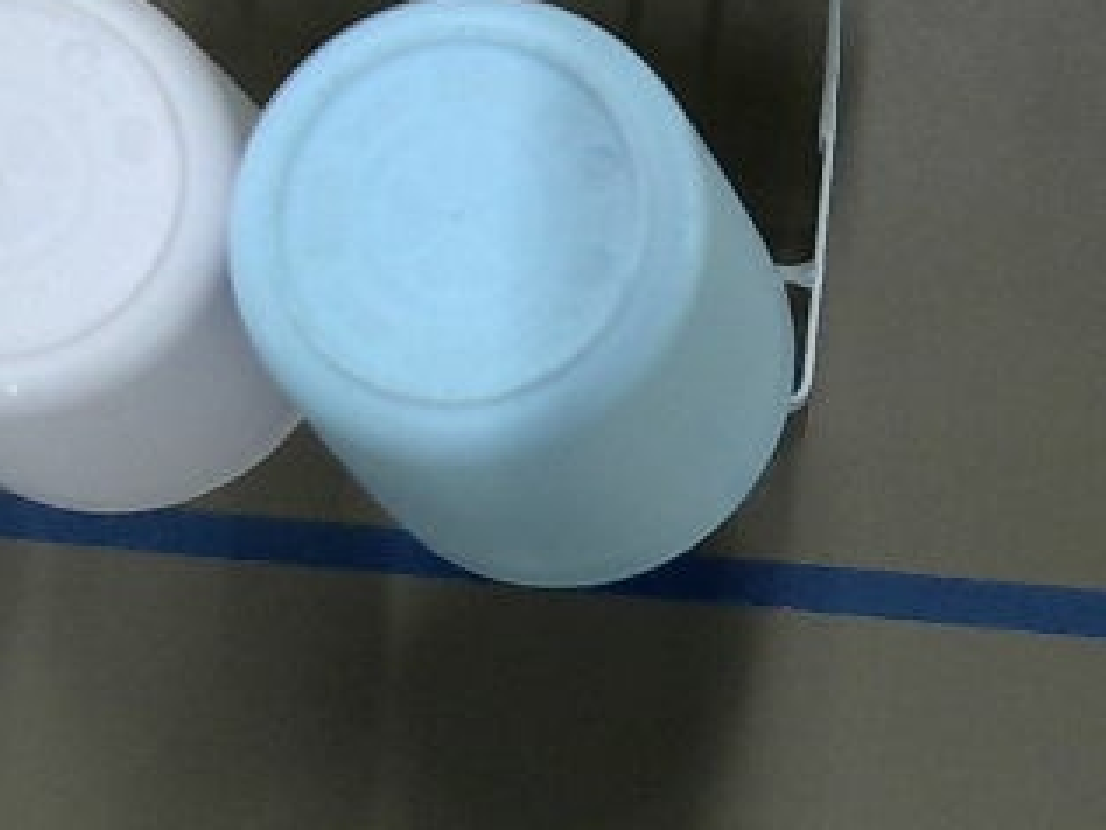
Can you estimate how wide the pale blue cup at (505, 281) actually is in m? Tell me briefly.

Around 0.056 m, I'd say.

please estimate depth for the pale blue cup at (505, 281)
(Unit: m) Answer in a sentence.

The pale blue cup at (505, 281) sits about 0.185 m away.

Give me the depth of the pink cup at (15, 225). (Unit: m) Tell me briefly.

Somewhere near 0.192 m.

